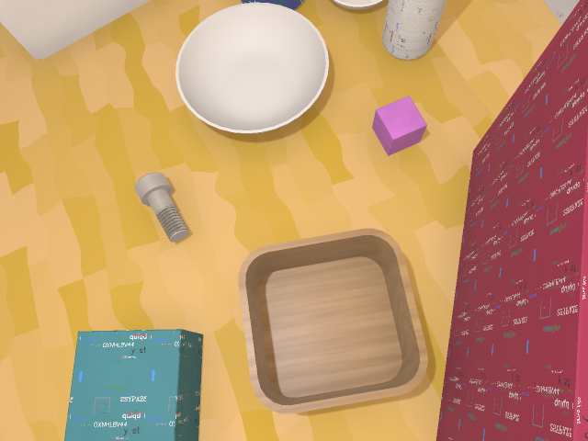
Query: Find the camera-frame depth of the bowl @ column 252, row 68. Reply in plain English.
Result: From where the picture was taken, the bowl @ column 252, row 68 is about 48.0 cm away.
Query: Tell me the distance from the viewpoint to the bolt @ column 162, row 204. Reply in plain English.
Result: The distance from the camera to the bolt @ column 162, row 204 comes out to 41.5 cm.
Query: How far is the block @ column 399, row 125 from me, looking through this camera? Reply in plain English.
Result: The block @ column 399, row 125 has a depth from the camera of 41.4 cm.
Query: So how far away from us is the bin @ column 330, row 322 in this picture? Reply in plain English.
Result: In this image, the depth of the bin @ column 330, row 322 is roughly 39.5 cm.
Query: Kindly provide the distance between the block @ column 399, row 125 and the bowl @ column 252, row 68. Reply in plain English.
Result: Straight-line distance, the block @ column 399, row 125 to the bowl @ column 252, row 68: 17.4 cm.
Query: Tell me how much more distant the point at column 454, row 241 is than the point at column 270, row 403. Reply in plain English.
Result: The distance from the camera to the point at column 454, row 241 minus the distance to the point at column 270, row 403 comes out to 10.4 cm.
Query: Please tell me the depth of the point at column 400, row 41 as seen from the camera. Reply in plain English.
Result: From the look of it, the point at column 400, row 41 is 45.0 cm from the camera.
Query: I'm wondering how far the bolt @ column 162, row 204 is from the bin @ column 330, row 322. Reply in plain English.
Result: As the crow flies, the bin @ column 330, row 322 to the bolt @ column 162, row 204 is 18.8 cm.
